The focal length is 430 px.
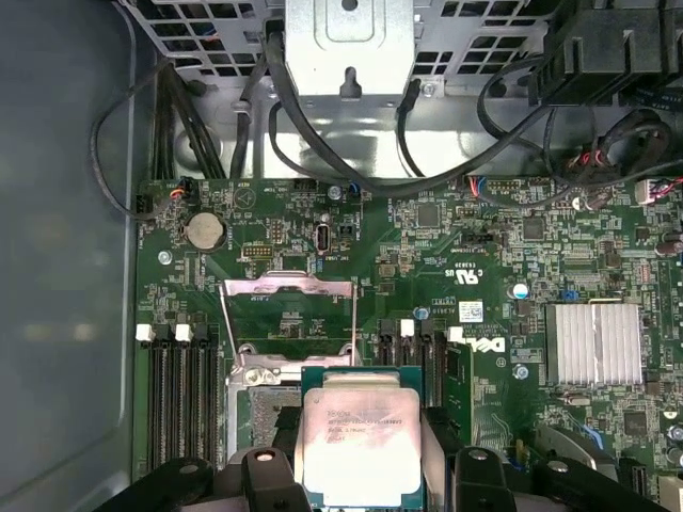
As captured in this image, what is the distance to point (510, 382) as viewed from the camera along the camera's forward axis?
228mm

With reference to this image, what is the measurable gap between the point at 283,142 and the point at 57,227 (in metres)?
0.128

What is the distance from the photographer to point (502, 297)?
9.09 inches

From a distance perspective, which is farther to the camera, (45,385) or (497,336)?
(497,336)

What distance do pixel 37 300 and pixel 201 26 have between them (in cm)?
14.2

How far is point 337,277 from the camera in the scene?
23.3 centimetres

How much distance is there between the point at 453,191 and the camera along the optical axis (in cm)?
23.5

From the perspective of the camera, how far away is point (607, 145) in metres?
0.223

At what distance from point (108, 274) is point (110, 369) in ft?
0.158

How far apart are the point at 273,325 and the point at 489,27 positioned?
18.5 centimetres

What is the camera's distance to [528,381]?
227 millimetres

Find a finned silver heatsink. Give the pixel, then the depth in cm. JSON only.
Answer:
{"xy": [594, 345], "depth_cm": 21.7}

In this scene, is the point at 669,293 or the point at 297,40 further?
the point at 669,293

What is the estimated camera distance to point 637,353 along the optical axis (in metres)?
0.216

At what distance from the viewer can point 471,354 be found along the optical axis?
195mm

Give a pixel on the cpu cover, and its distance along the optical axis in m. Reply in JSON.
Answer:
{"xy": [286, 286], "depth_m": 0.227}

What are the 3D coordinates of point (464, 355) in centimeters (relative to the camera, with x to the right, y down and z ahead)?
(6.0, 4.5, 20.0)

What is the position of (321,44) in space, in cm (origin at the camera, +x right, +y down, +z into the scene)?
(-0.6, -8.1, 15.7)

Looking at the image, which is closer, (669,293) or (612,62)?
(612,62)
